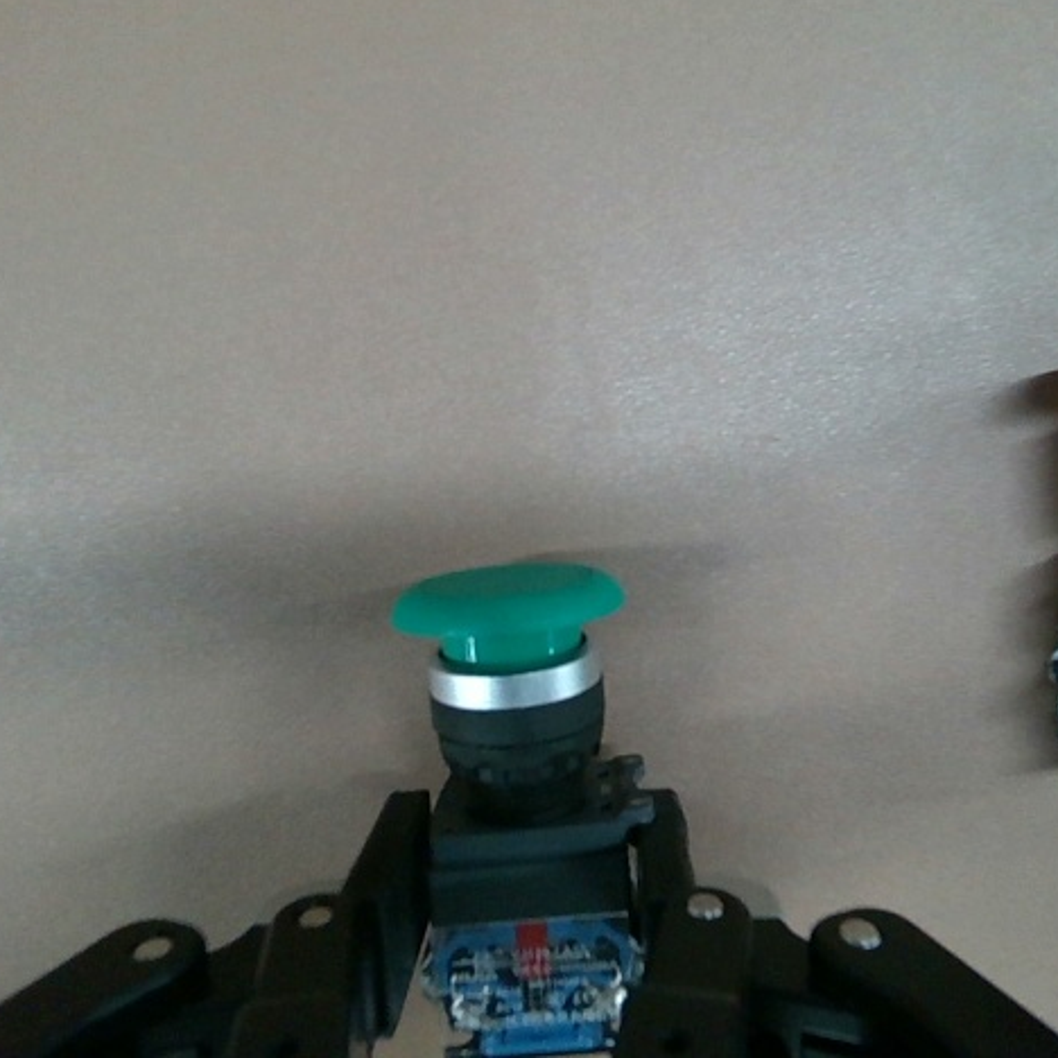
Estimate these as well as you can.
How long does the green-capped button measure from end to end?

3.3 cm

